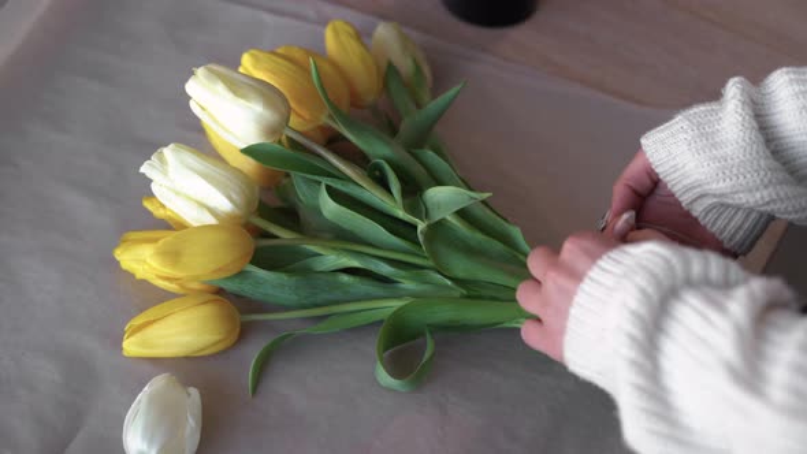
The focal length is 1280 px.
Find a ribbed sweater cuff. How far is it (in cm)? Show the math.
Location: (597, 320)
Edges: (586, 379), (610, 252)
Span in the image = √((610 - 586)² + (379 - 252)²) = 129 px
Physical span ≈ 7.0 cm
Distance = focal length · physical span / span in the image = 1280 · 7.0 / 129 = 69.5 cm
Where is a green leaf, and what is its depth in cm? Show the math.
Location: (320, 287)
Edges: (211, 282), (457, 293)
Span in the image = √((457 - 211)² + (293 - 282)²) = 246 px
Physical span ≈ 15.9 cm
Distance = focal length · physical span / span in the image = 1280 · 15.9 / 246 = 82.7 cm
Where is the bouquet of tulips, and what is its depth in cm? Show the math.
Location: (320, 209)
Edges: (144, 205), (513, 226)
Span in the image = √((513 - 144)² + (226 - 205)²) = 370 px
Physical span ≈ 23.9 cm
Distance = focal length · physical span / span in the image = 1280 · 23.9 / 370 = 82.7 cm
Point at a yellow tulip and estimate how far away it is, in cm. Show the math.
Location: (185, 256)
Edges: (116, 259), (252, 252)
Span in the image = √((252 - 116)² + (259 - 252)²) = 136 px
Physical span ≈ 8.3 cm
Distance = focal length · physical span / span in the image = 1280 · 8.3 / 136 = 78.1 cm
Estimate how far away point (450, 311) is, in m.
0.816
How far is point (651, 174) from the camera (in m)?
0.854
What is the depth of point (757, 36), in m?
1.069
